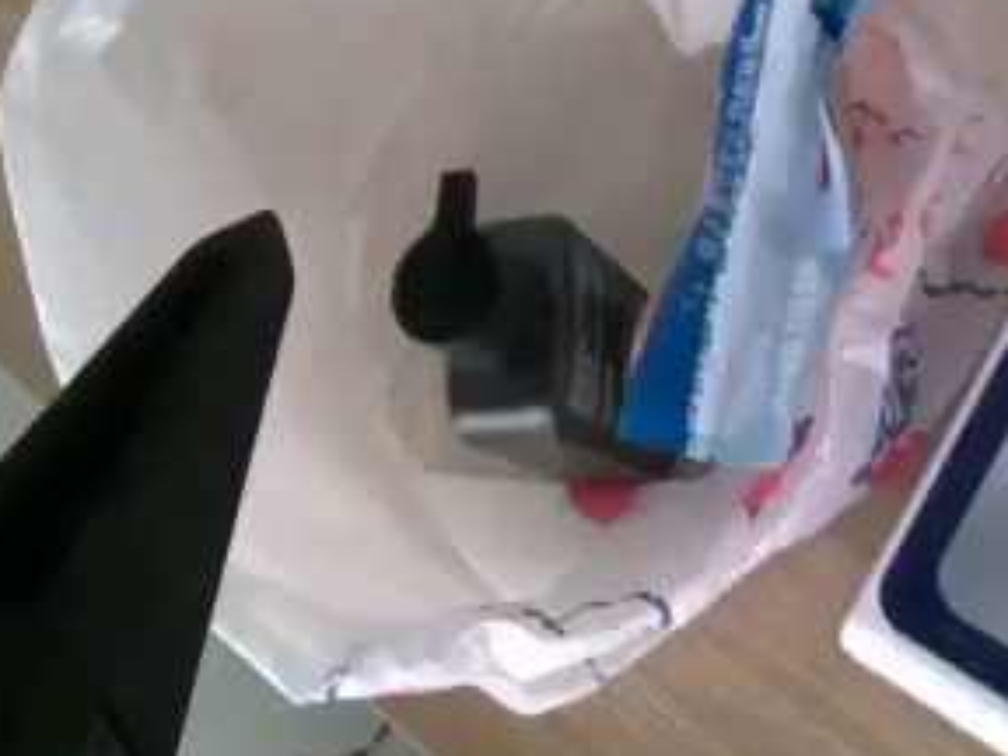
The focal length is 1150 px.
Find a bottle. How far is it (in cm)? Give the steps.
Pixel: (512, 292)
Opposite edges: (491, 452), (595, 246)
Apparent size = sqrt((595 - 491)**2 + (452 - 246)**2) = 231 px
Real size ~ 6.5 cm
Distance = focal length * real size / apparent size = 1150 * 6.5 / 231 = 32.4 cm
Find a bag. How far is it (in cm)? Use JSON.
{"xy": [341, 15], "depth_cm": 39.1}
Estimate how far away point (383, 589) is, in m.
0.328
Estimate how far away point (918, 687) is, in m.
0.300
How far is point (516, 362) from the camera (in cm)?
30.7
